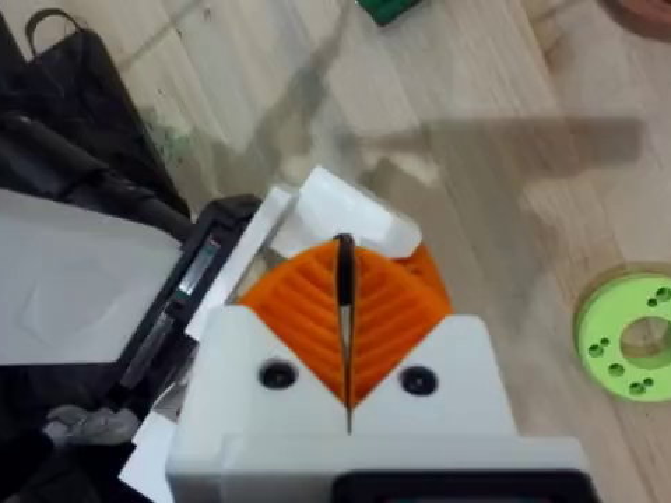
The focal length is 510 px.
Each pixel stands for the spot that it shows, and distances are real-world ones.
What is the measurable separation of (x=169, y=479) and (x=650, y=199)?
13.98 inches

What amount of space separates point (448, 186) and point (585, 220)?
3.81 inches

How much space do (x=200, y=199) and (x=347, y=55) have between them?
0.160 metres

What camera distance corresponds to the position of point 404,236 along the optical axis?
206mm

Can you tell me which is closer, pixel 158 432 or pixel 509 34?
pixel 158 432

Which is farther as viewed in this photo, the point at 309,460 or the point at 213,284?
the point at 213,284

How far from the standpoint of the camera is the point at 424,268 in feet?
0.726

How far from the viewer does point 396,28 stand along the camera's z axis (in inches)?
13.90

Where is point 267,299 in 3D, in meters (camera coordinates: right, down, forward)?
(-0.019, 0.013, 0.142)

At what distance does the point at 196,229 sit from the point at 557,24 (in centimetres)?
27.7

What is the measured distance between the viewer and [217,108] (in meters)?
0.392

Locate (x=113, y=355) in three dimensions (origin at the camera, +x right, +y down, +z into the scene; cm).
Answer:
(-8.9, 4.2, 20.7)

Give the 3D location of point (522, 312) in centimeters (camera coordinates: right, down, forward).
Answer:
(13.8, 4.5, 37.8)

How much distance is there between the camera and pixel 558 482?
0.287 feet

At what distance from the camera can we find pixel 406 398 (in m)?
0.110

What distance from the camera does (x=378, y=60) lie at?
0.360m

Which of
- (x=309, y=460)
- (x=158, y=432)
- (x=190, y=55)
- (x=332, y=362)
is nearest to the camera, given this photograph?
(x=309, y=460)

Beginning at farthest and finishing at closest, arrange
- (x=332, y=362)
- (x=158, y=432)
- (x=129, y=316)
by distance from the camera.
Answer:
(x=158, y=432), (x=129, y=316), (x=332, y=362)

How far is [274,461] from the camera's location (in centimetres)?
9.3

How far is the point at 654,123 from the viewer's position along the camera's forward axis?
1.091 feet

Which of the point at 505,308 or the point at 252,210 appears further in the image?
the point at 505,308

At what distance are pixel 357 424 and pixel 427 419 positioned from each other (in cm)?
1.5

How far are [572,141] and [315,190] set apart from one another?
0.738ft
